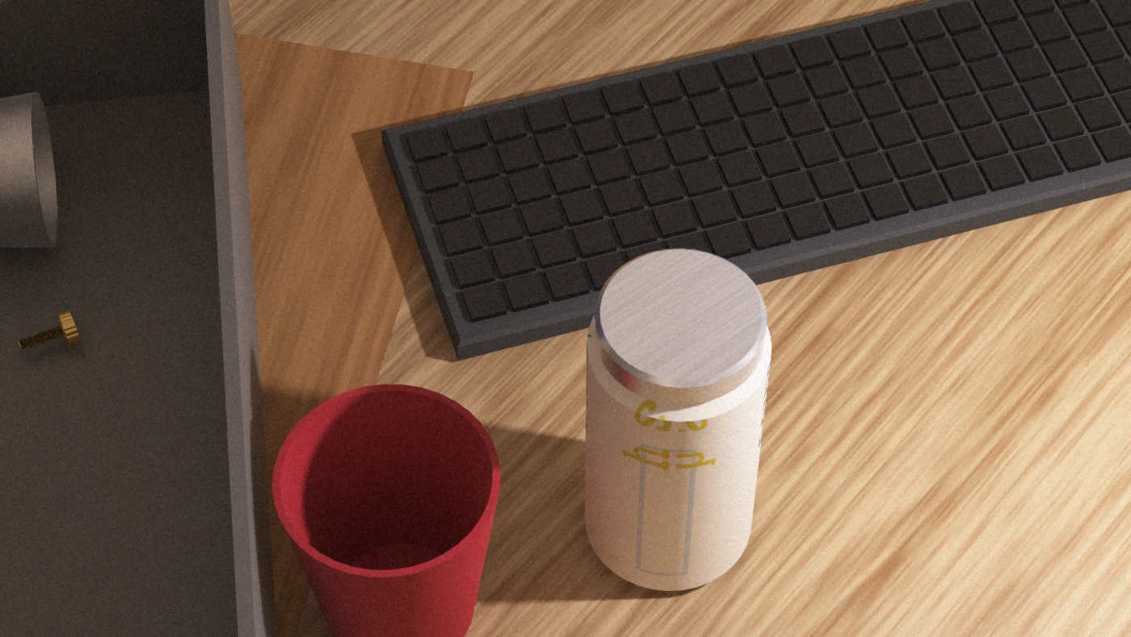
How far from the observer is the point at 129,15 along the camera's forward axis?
1130mm

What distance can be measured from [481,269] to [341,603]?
0.205 m

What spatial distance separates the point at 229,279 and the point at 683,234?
0.237 meters

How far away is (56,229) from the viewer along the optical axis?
3.680 feet

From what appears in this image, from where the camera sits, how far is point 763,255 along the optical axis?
1.105 m

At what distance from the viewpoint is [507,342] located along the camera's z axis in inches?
42.76

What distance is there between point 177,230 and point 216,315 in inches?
2.08

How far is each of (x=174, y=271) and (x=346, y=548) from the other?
0.175m

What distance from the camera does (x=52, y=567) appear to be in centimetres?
102.3

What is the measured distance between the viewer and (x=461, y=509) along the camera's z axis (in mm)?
993

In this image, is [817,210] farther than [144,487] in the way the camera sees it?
Yes

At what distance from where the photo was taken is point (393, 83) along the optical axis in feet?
3.885

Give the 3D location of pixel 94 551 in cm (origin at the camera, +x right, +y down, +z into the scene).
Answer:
(-19.6, 9.7, 102.8)

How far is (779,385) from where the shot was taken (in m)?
1.081

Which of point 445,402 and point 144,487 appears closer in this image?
point 445,402

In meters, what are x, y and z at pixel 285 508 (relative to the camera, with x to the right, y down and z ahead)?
(-0.106, 0.072, 0.937)

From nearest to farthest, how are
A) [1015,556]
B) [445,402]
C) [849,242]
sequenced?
[445,402]
[1015,556]
[849,242]

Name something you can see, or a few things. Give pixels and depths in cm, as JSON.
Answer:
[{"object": "keyboard", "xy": [767, 157], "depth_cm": 113.5}, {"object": "cup", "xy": [389, 509], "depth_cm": 101.3}]
